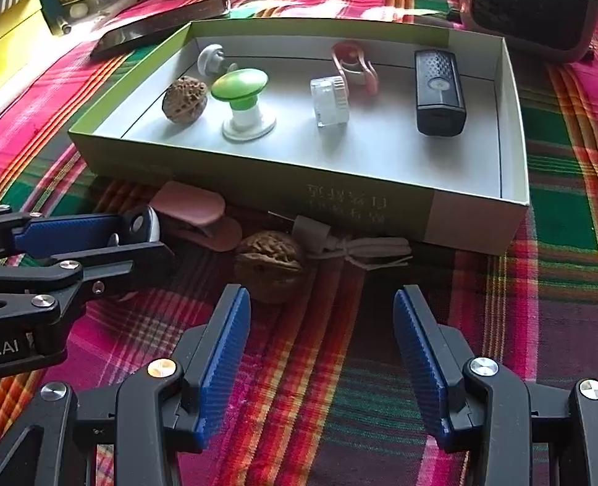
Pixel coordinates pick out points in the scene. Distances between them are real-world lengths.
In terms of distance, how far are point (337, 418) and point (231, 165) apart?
110 millimetres

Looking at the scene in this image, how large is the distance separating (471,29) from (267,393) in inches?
11.76

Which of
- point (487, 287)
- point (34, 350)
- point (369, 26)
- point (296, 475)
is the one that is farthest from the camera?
point (369, 26)

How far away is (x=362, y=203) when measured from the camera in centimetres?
14.9

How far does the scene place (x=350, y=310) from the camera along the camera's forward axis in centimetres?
14.9

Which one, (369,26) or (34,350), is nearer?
(34,350)

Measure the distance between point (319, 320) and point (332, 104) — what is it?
114 mm

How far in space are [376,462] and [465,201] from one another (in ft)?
0.33

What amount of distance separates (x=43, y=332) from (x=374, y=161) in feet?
0.55

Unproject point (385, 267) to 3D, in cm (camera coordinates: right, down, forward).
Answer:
(3.6, 1.1, 15.8)

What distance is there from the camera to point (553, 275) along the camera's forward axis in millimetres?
141

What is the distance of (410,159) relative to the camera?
7.40 inches

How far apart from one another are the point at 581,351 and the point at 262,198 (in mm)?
154

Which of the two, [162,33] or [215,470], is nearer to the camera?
[215,470]

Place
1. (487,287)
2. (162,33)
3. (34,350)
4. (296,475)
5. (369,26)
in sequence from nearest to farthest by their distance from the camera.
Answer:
(34,350)
(296,475)
(487,287)
(369,26)
(162,33)

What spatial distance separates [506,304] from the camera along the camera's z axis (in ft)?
0.46

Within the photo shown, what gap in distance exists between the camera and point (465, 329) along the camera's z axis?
137 mm

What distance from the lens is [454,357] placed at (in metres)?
0.08

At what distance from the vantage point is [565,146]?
18.2 centimetres

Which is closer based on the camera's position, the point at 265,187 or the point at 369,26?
the point at 265,187

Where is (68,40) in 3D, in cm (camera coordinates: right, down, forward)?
(-33.9, -27.8, 41.7)

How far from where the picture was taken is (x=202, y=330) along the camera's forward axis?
0.10m

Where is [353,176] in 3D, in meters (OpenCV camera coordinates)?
(0.020, -0.024, 0.138)
